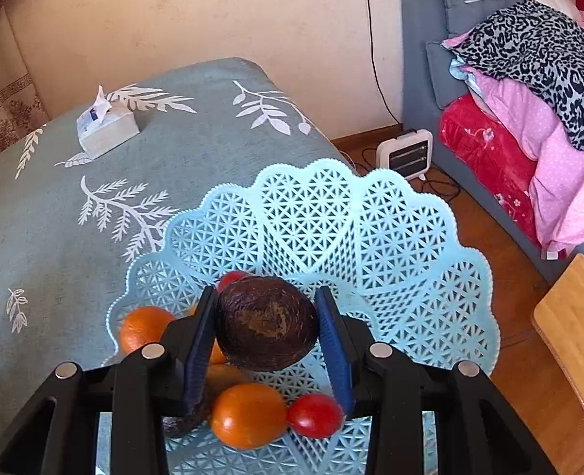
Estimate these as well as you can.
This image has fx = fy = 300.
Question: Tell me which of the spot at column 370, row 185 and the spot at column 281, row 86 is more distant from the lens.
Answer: The spot at column 281, row 86.

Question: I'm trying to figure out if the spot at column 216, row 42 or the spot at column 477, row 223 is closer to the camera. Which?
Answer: Should be the spot at column 216, row 42.

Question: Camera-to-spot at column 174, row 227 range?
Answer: Roughly 20 cm from the viewpoint.

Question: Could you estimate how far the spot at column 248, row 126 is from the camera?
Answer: 36 cm, roughly.

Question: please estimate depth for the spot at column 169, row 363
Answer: Somewhere near 8 cm.

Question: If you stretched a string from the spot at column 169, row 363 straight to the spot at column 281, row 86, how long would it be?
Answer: roughly 135 cm

